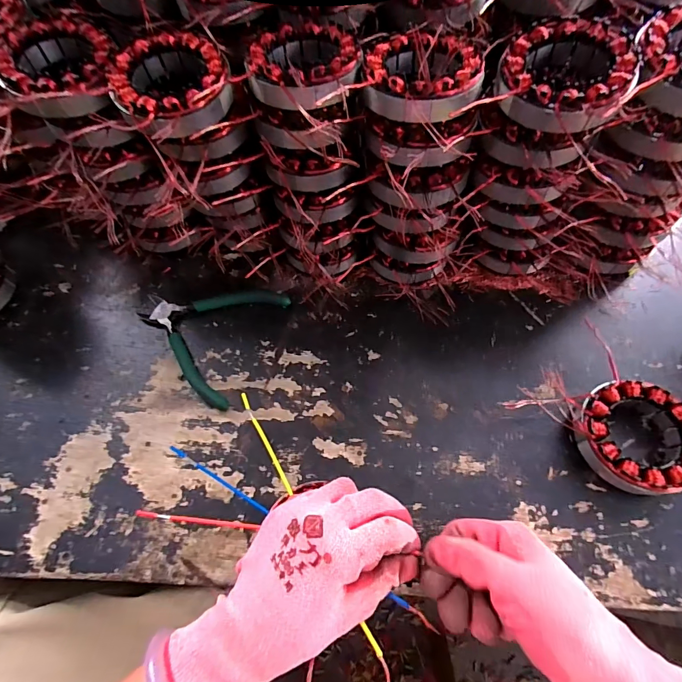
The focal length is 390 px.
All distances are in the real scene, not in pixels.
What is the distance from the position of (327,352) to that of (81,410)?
0.769ft

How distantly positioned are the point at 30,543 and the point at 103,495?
2.36 inches

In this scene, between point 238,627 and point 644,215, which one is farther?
point 644,215

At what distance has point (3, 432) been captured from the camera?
35.6 centimetres

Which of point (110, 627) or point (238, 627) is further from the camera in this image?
point (110, 627)

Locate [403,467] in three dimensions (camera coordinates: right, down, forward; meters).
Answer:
(0.053, 0.107, 0.331)

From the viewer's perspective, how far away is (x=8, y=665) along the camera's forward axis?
0.286 meters

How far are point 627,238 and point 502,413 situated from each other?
19.9 centimetres

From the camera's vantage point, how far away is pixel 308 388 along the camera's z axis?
1.209 ft

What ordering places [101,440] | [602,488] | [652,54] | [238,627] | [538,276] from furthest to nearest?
[538,276] > [101,440] > [602,488] > [652,54] > [238,627]

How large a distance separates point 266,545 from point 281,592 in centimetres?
3.2

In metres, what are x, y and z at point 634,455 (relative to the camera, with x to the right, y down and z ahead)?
(0.248, 0.096, 0.331)

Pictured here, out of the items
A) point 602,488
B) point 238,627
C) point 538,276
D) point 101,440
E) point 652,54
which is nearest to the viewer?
point 238,627

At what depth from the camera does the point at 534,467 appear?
32.7cm

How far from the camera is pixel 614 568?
0.291 m

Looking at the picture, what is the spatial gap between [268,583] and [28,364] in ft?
1.100

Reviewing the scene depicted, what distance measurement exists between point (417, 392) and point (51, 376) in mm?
356

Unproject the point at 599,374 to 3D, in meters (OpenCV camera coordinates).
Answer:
(0.238, 0.030, 0.361)

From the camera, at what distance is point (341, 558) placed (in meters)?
0.222

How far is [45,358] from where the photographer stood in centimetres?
39.4

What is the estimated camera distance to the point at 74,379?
1.249 ft

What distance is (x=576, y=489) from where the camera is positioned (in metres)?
0.318

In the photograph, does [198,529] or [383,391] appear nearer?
[198,529]
